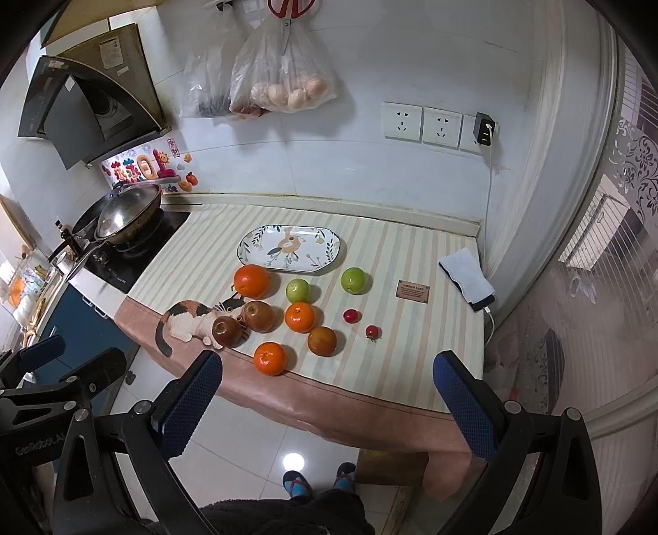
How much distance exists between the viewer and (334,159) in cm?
61.7

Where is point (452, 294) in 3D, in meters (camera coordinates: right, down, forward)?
(0.287, 0.033, 0.533)

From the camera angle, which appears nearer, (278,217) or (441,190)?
(441,190)

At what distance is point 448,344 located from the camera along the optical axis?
0.461 meters

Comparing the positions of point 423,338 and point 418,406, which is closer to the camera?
point 418,406

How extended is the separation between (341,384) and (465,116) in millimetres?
610

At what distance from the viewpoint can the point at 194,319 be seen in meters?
0.557

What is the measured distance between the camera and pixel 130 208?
25.77 inches

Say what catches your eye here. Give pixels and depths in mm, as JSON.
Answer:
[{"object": "desk", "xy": [411, 255], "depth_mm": 614}, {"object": "phone", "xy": [484, 304], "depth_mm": 494}, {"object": "empty floral plate", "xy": [255, 243], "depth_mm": 687}]

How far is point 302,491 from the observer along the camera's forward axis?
2.655ft

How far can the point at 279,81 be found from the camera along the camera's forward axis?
0.402m

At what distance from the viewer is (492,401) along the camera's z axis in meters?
0.069

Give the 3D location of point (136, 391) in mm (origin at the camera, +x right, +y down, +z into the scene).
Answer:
(-1220, 716, 1167)

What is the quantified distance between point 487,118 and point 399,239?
15.37 inches

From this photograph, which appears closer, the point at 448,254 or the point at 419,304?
the point at 419,304

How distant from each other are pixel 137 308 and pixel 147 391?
1.005 meters

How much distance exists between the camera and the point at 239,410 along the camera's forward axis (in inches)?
43.77

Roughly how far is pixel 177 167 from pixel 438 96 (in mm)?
907
